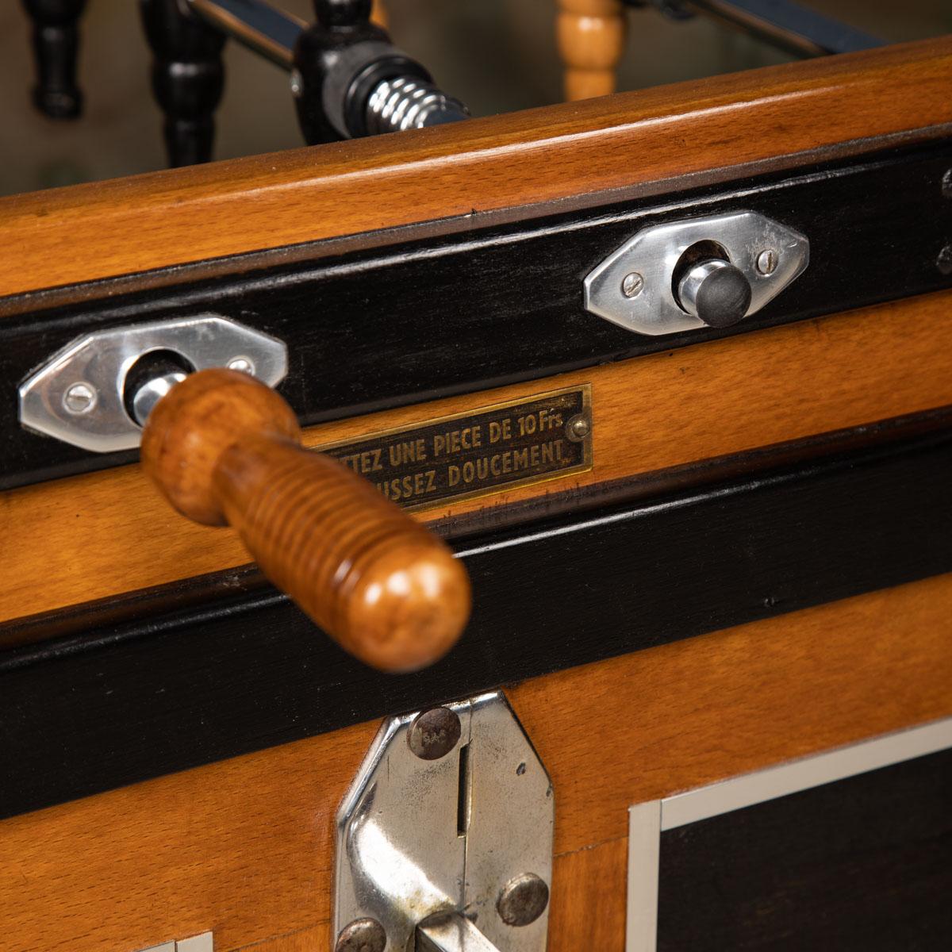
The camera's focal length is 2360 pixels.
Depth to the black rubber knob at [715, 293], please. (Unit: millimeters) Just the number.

692

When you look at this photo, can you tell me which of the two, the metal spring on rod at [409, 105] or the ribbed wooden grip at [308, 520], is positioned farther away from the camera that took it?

metal spring on rod

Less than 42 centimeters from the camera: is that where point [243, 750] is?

no

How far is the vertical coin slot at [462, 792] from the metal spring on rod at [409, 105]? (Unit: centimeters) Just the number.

23.8

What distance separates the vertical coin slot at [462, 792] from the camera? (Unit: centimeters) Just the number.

77.1

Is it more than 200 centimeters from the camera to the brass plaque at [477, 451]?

no

